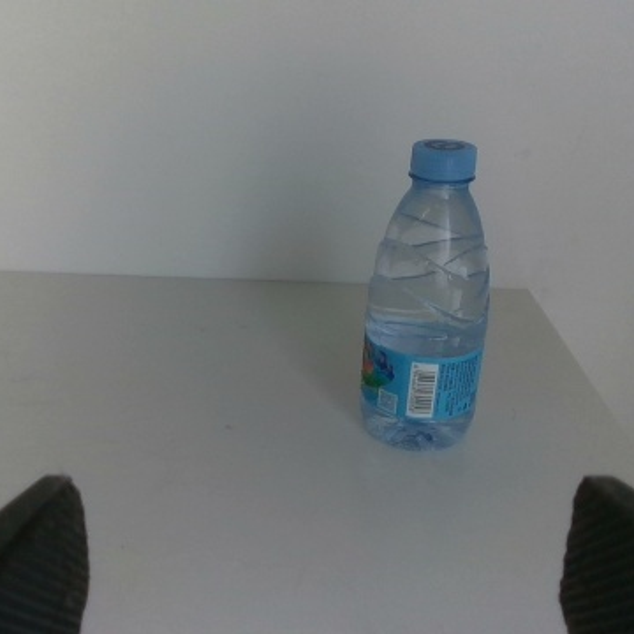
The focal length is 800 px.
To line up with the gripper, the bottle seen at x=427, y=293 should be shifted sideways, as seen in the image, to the left.
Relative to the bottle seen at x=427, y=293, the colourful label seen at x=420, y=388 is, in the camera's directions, 0.1 cm to the left, 5.0 cm down and 1.7 cm forward.
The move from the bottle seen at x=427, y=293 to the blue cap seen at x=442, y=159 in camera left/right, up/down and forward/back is 0.3 cm to the right, 6.4 cm up and 2.3 cm back.
